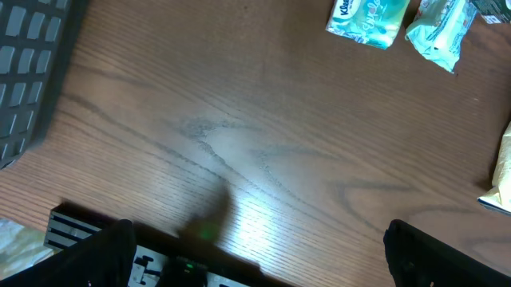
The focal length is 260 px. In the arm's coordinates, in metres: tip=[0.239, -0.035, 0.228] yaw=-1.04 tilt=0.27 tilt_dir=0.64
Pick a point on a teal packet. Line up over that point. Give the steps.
Teal packet: at (437, 30)
Spot straight below the gripper: (261, 134)
Offset right in the image ≈ 0.176 m
Offset up in the image ≈ 0.115 m
Image right, in the arm's axes = (cos(yaw), sin(yaw)) = (cos(-1.04), sin(-1.04)) = (0.506, -0.862)
Image up, in the arm's axes = (-sin(yaw), cos(yaw)) = (0.862, 0.506)
Move = offset right × image right + offset up × image up = 0.176 × (0.506, -0.862) + 0.115 × (0.862, 0.506) = (0.188, -0.094) m
New position = tip + move = (0.239, -0.035) + (0.188, -0.094) = (0.427, -0.129) m
Distance to move = √(0.188² + (-0.094)²) = 0.210 m
Lined up before moving (within 0.02 m)? 0.210 ≥ 0.02, so no
